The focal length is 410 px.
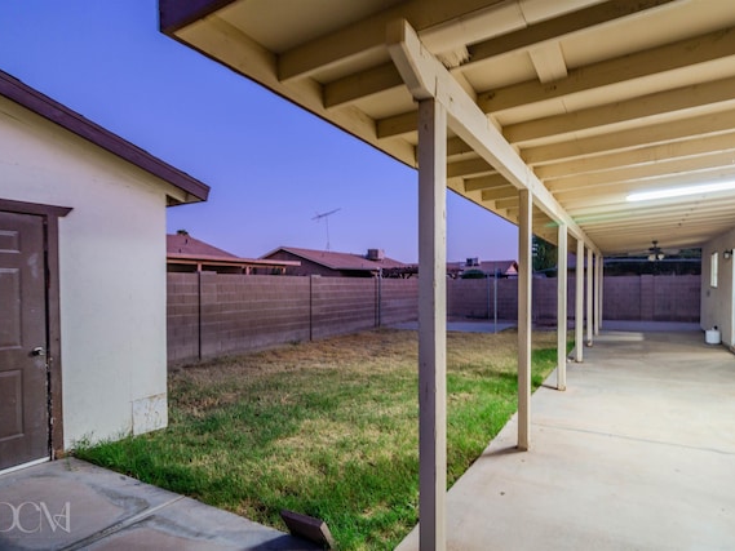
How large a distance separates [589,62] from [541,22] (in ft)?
1.93

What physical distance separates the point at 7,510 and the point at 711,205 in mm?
7499

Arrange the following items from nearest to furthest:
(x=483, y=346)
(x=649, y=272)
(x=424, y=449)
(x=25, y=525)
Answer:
(x=424, y=449), (x=25, y=525), (x=483, y=346), (x=649, y=272)

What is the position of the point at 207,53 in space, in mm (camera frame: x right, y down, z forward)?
(-630, -876, 1642)

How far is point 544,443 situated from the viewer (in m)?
3.39

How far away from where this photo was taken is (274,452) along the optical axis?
128 inches

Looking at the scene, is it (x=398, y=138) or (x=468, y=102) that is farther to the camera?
(x=398, y=138)

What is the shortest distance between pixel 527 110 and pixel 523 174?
68 cm

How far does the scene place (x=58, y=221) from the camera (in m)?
3.21

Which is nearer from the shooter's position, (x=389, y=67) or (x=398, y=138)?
(x=389, y=67)

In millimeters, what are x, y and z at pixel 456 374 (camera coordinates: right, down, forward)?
(1278, 1422, 5814)

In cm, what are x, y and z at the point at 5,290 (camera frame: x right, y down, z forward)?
(-254, 11, 298)

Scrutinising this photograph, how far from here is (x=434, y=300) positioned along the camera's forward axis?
174cm

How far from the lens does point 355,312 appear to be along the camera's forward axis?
11.3 metres

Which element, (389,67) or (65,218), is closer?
(389,67)

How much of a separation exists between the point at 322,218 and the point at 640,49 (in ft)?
92.3

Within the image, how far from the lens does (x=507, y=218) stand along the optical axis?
19.6ft

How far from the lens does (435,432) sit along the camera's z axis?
1782 mm

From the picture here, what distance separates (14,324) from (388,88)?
3.07 metres

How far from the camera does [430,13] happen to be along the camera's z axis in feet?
5.08

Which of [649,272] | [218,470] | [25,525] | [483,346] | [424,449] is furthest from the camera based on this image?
[649,272]

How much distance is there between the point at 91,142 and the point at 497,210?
4.57 metres

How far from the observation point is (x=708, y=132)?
8.62ft
